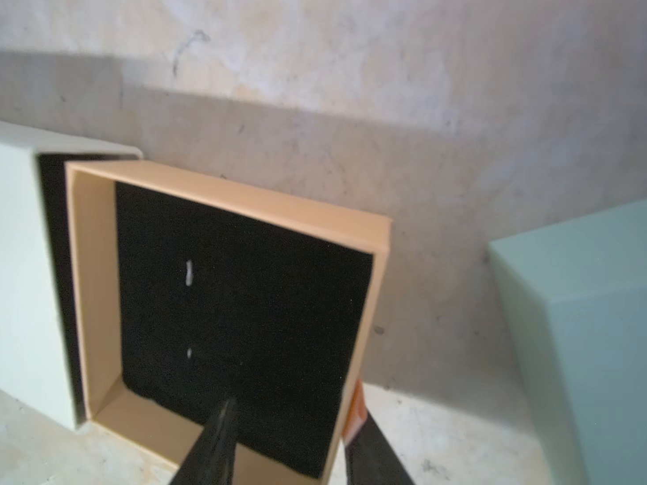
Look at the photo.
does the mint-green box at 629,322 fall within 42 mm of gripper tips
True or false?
False.
